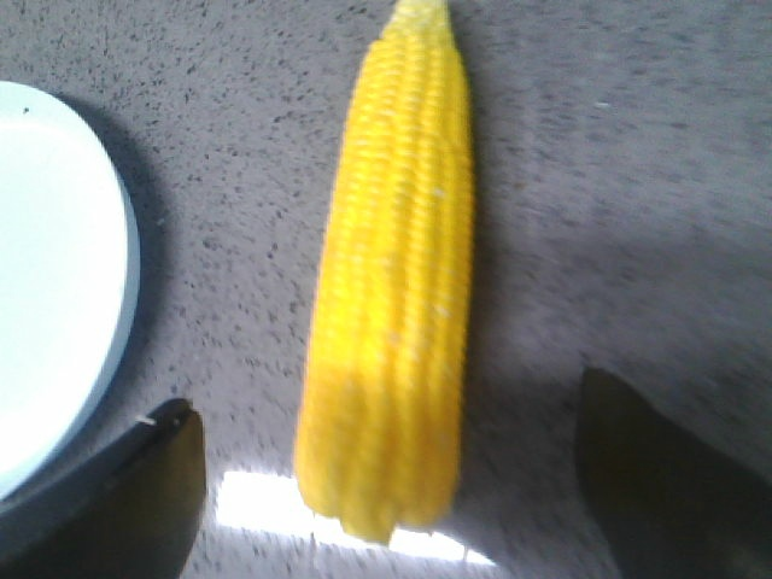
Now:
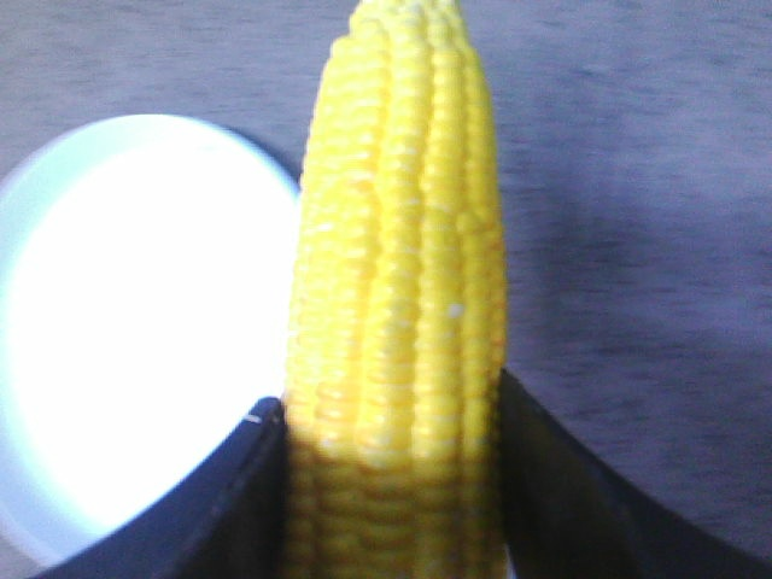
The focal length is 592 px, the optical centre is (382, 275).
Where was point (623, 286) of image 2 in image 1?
hidden
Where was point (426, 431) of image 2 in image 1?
moved
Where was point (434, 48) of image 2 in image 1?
moved
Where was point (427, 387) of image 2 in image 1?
moved
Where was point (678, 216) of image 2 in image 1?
hidden
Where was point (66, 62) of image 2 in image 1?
out of view
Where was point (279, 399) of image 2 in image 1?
on the gripper
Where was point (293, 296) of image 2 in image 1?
moved
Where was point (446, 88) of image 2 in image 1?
moved
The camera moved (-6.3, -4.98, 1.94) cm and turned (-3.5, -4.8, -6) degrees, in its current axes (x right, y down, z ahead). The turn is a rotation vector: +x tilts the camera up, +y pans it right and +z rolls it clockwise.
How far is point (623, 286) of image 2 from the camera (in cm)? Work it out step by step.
Same point in image 1: hidden, so can't triangulate
Estimated depth ~ 20.5 cm
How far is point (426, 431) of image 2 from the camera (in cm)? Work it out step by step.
Same point in image 1: it moved, so can't triangulate
Estimated depth ~ 9.7 cm
